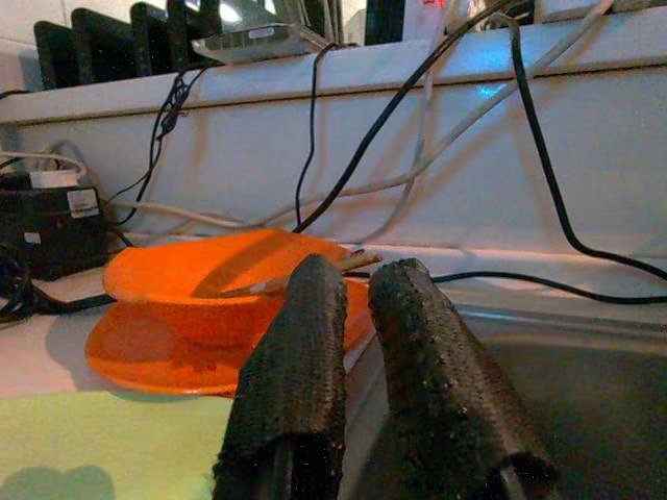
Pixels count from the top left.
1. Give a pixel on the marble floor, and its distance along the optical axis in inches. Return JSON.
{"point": null, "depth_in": null}
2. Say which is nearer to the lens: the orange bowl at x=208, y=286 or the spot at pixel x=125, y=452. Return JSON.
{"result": "spot at pixel x=125, y=452"}
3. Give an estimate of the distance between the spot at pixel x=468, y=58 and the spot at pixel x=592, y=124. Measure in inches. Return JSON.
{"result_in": 4.6}
